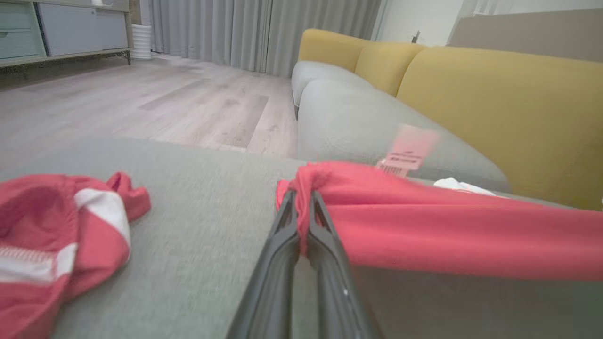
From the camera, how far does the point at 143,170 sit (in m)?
0.279

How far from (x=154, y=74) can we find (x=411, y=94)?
7.291ft

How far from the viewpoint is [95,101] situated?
133.7 centimetres

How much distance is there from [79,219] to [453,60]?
1.357 metres

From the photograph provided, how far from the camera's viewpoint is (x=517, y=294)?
204 mm

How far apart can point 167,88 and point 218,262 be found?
6.863 ft

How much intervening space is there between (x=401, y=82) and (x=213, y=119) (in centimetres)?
125.4

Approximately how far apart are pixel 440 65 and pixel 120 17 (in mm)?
2657

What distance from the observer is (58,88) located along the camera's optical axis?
141.2 cm

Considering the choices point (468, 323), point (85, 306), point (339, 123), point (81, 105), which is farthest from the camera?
point (81, 105)

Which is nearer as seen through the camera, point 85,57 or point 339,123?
point 339,123

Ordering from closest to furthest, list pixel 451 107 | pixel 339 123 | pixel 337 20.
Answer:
pixel 339 123, pixel 451 107, pixel 337 20

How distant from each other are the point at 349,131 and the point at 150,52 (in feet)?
9.882

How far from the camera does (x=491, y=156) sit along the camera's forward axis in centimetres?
75.5

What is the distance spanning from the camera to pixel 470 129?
0.860 meters

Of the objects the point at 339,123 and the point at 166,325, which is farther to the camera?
the point at 339,123

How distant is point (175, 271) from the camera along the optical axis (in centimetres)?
17.0

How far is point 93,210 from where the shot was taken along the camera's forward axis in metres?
0.165

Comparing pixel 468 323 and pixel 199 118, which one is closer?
pixel 468 323

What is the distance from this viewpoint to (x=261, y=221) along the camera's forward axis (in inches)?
9.01

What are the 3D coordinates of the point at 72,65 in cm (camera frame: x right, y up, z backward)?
(-199.4, 100.3, -188.8)

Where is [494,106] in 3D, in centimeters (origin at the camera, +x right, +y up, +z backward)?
(66.6, 25.6, -77.6)

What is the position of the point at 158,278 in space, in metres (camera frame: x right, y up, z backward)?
(-0.103, -0.071, -0.164)
